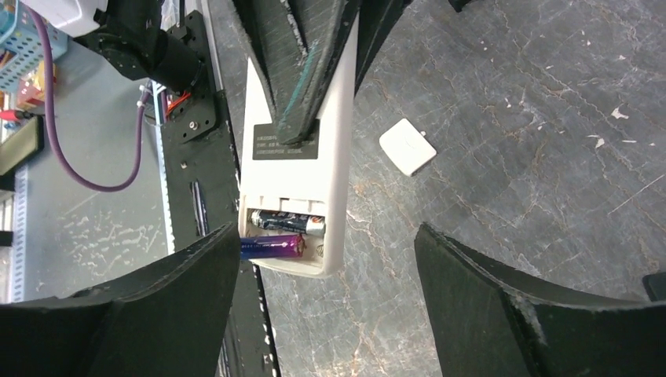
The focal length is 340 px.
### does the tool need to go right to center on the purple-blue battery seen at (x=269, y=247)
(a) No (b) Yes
a

